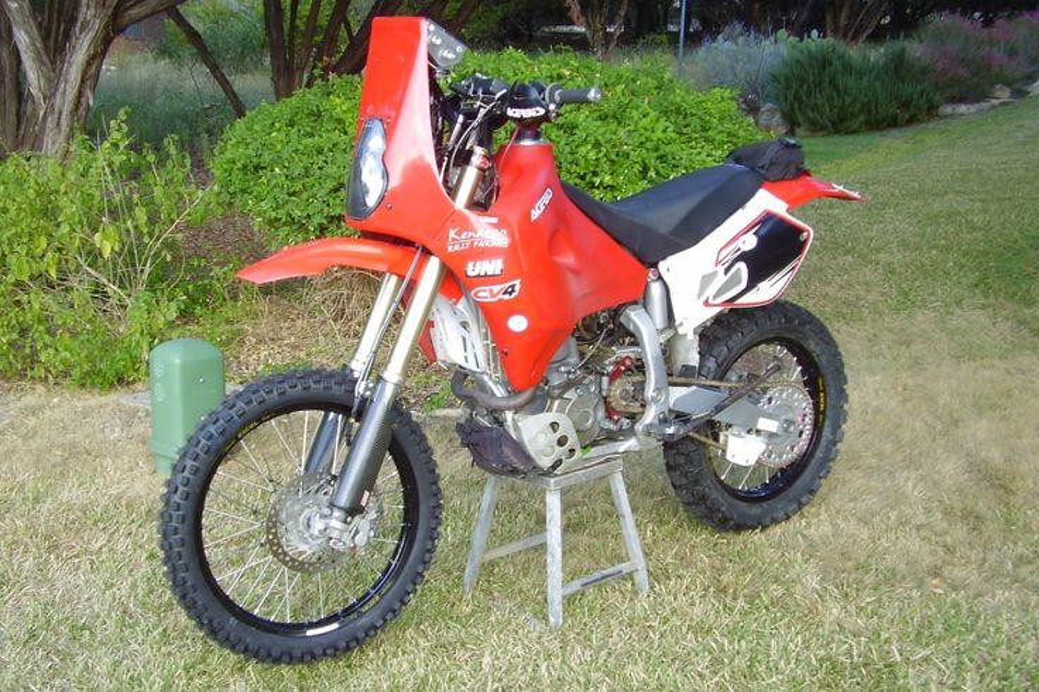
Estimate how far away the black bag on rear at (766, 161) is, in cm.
386.9
